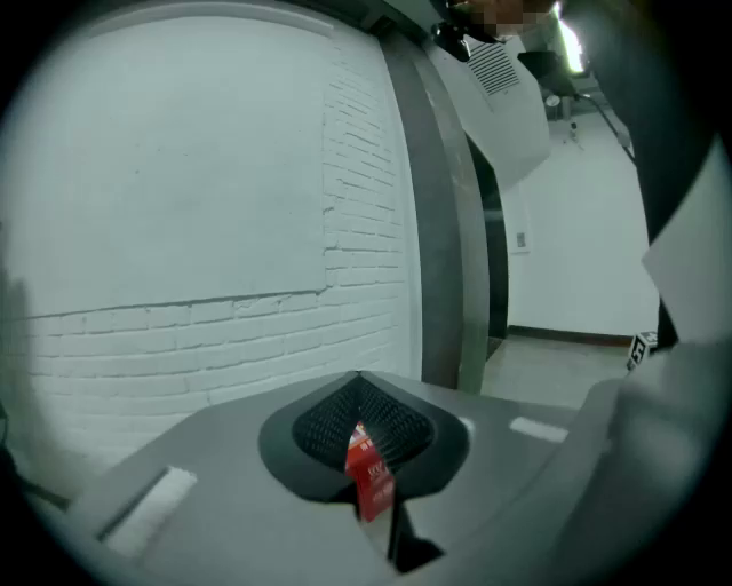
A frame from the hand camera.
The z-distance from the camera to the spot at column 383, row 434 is 8 centimetres.
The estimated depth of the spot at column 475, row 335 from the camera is 79 centimetres.
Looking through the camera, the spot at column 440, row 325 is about 75 centimetres away.
